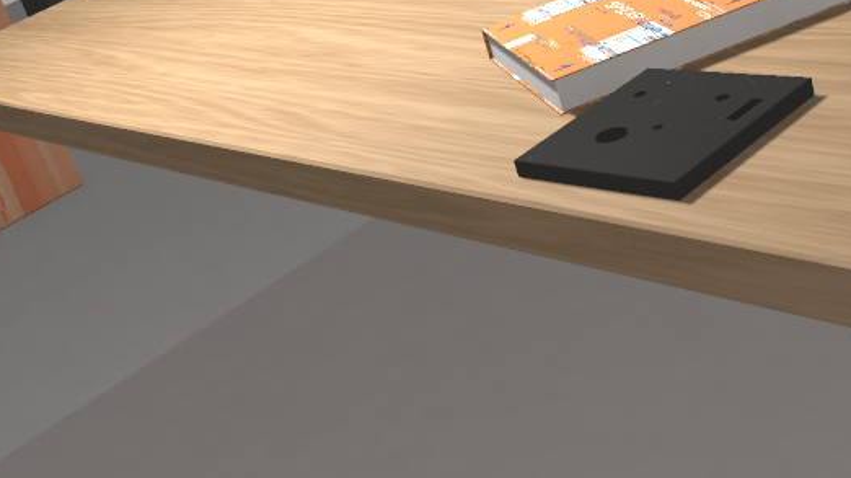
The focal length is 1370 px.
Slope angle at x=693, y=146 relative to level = 0 deg
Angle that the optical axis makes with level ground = 25 deg
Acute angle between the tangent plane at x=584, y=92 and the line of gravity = 1 deg
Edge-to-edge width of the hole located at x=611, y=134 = 0.016 m
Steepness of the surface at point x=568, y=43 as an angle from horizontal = 0 deg
